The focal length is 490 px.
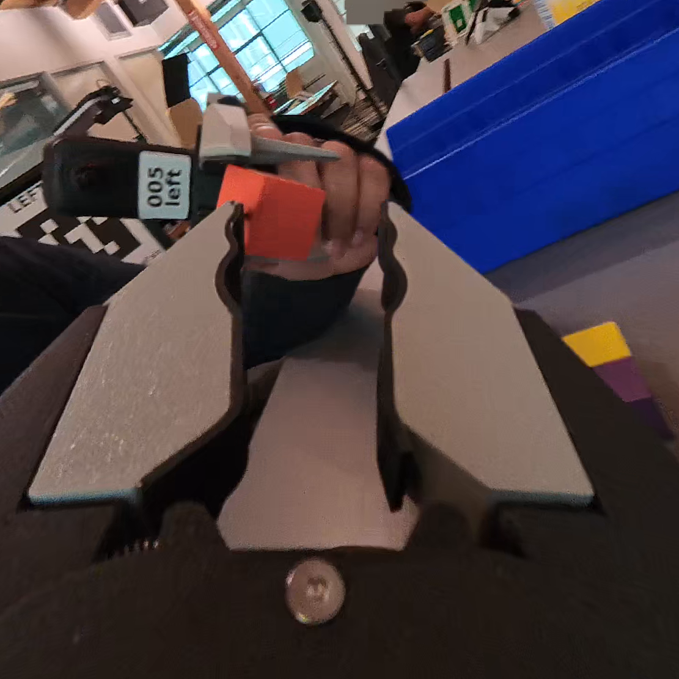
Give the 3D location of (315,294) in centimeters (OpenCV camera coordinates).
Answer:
(-2.3, -4.3, 42.3)

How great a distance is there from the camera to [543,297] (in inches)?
12.89

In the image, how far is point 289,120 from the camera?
0.27 metres

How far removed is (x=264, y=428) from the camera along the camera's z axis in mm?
400

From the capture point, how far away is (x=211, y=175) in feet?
0.78

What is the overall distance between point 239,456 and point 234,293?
41mm

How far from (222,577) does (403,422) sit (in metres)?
0.03

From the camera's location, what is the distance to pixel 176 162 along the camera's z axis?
277 mm

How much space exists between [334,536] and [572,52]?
1.509 feet

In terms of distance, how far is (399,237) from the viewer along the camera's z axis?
114 millimetres

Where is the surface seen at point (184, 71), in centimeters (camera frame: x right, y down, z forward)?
(-76.5, -131.0, 215.7)

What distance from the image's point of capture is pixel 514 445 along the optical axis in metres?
0.07

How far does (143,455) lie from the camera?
0.228 feet

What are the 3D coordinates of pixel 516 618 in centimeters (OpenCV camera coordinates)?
(1.7, 2.6, 5.5)

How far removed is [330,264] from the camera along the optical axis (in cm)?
28.9
